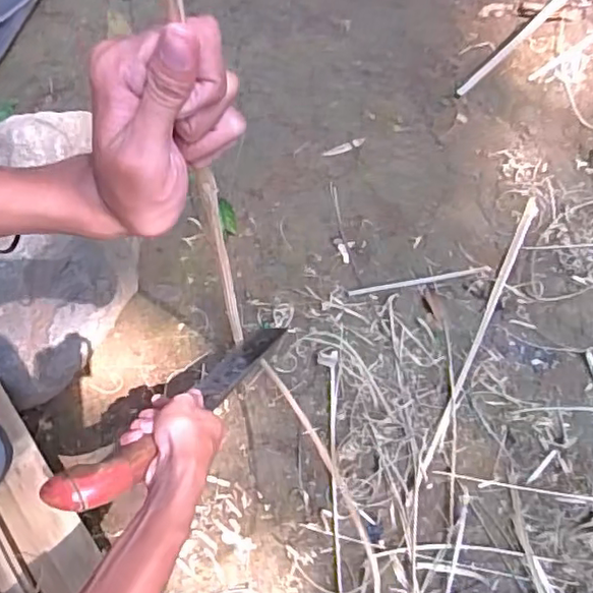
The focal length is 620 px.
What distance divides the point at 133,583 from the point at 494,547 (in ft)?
1.711

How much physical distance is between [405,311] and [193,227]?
11.82 inches

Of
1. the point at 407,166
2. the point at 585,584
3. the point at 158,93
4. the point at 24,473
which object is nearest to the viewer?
the point at 158,93

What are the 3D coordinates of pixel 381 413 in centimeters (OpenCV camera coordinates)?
(10.7, 14.8, 78.4)

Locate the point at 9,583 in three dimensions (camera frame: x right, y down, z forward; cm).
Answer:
(-25.6, 25.6, 53.0)

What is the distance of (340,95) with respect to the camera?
0.905m

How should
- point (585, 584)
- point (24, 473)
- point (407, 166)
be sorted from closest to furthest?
point (24, 473), point (585, 584), point (407, 166)

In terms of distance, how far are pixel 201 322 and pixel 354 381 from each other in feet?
0.684

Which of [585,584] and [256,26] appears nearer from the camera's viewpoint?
[585,584]

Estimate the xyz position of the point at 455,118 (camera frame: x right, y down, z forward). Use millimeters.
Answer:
(221, -248, 905)

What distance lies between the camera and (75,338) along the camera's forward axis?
2.113ft

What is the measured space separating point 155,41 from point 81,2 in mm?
771

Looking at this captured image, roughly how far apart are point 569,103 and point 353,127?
311 millimetres

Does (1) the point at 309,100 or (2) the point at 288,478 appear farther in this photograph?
(1) the point at 309,100

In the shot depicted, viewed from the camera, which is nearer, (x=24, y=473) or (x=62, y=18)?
(x=24, y=473)

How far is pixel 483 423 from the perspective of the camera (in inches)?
31.48

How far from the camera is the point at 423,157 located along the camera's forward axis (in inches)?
35.11

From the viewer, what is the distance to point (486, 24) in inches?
37.02

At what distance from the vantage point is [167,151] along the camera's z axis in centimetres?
27.3

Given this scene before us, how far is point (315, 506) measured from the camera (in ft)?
2.466

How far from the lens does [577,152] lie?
2.991ft

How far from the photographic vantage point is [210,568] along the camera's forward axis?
2.401 ft

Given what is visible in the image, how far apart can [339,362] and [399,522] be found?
0.207m
